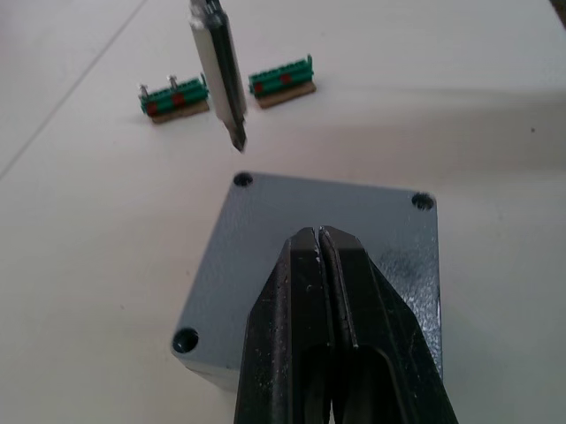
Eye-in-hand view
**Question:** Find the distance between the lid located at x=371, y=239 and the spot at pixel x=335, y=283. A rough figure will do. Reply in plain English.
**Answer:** Approximately 5 centimetres.

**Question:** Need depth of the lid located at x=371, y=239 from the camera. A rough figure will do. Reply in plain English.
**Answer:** Maybe 12 centimetres.

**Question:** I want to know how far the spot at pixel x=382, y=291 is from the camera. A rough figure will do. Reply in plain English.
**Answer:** 7 centimetres, roughly.

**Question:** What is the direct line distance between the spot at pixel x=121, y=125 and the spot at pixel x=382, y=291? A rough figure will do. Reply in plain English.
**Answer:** approx 25 centimetres

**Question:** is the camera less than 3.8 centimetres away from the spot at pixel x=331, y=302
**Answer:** No.

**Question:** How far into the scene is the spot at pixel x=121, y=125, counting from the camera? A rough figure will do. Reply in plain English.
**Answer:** Approximately 26 centimetres.

